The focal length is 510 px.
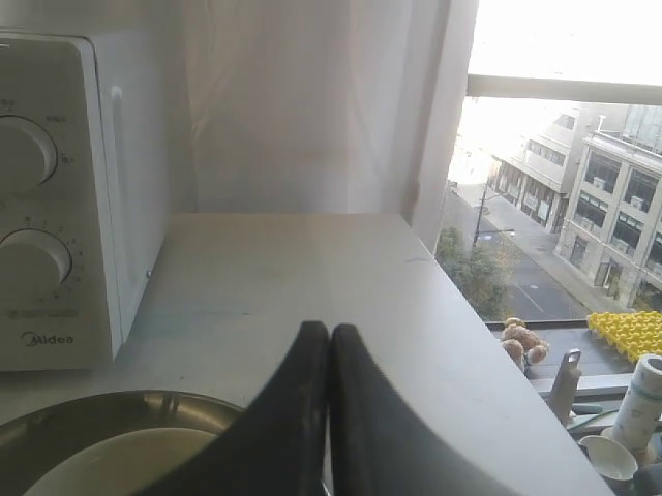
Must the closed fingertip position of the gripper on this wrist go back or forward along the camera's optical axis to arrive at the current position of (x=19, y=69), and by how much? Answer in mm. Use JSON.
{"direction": "forward", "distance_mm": 181}

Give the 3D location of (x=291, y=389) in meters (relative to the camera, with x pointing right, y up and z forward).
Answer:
(-0.006, -0.027, 0.085)

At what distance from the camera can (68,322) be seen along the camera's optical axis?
15.00 inches

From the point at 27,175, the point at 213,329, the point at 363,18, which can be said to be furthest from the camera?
the point at 363,18

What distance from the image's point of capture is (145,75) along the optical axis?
0.524 meters

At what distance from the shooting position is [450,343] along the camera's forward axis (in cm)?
49.4

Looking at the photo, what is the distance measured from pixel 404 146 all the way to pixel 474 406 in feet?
1.655

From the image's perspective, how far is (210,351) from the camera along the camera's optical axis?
45.9cm

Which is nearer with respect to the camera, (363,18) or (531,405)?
(531,405)

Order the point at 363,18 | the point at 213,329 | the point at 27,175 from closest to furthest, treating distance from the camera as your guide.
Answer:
the point at 27,175 < the point at 213,329 < the point at 363,18

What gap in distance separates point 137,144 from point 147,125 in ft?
0.204

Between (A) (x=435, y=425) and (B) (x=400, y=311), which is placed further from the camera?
(B) (x=400, y=311)

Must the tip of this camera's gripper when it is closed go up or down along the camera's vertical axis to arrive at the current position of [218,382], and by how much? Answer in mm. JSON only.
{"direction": "down", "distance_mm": 97}

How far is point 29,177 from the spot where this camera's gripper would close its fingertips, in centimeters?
28.0

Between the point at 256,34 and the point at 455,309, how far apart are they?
0.472 meters

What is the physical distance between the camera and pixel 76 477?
0.266 meters

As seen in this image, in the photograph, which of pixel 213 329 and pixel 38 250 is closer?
pixel 38 250

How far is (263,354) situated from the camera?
1.505 ft

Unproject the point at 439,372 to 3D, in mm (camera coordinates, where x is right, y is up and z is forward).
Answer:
(96, -129, 450)

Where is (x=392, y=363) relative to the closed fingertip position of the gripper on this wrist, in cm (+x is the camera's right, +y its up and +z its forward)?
(5.7, -9.1, 33.9)

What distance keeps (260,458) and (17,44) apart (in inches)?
12.47

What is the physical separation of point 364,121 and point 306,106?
0.095 metres

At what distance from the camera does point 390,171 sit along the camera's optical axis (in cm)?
85.0

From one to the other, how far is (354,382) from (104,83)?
13.43 inches

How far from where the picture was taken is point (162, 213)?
2.140 feet

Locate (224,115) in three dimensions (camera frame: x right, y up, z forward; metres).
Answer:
(-0.159, 0.170, 0.778)

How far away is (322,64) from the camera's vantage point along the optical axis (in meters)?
0.761
